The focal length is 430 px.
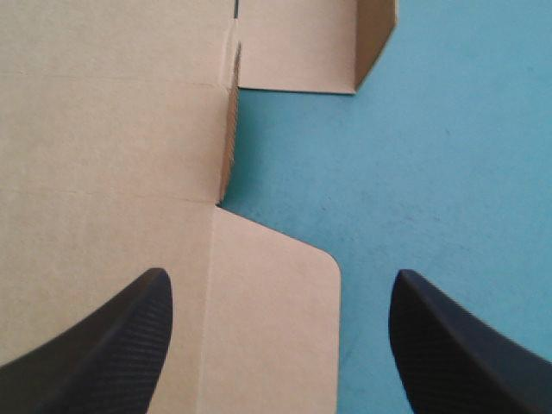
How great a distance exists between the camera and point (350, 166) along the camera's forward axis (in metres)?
0.341

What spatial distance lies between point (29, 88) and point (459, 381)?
38.1 centimetres

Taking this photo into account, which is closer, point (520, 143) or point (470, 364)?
point (470, 364)

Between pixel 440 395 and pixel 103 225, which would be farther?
pixel 103 225

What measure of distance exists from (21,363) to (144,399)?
0.038 meters

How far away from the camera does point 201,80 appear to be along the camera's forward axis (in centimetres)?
35.8

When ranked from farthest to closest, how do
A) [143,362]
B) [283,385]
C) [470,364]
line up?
[283,385]
[143,362]
[470,364]

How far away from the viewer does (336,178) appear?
0.340m

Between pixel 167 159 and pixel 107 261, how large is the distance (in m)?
0.091

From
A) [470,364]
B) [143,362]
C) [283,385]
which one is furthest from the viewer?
[283,385]

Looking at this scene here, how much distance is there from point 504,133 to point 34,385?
1.175 ft

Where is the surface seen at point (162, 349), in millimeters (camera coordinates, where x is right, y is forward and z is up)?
(-30, 114, -43)

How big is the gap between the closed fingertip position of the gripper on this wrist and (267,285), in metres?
0.204

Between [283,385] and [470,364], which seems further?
[283,385]

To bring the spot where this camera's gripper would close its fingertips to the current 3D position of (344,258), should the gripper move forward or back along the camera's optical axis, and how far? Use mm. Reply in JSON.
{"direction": "forward", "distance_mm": 206}

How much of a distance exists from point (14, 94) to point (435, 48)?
0.350 metres

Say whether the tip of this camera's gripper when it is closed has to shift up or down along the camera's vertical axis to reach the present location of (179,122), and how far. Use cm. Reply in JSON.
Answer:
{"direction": "up", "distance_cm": 8.6}

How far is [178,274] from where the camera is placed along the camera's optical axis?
0.324 m

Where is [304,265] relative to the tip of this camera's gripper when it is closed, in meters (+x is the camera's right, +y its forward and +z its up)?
(0.021, 0.201, -0.027)

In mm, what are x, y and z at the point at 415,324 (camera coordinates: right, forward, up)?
(34, 103, -33)

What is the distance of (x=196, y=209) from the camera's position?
334mm

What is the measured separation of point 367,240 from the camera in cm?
33.0

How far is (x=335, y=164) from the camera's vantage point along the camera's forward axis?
34.2 cm

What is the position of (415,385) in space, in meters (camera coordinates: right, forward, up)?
(0.034, 0.103, -0.048)

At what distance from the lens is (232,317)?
317 mm

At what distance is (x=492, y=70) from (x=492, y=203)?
110 mm

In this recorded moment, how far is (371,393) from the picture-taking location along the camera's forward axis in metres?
0.309
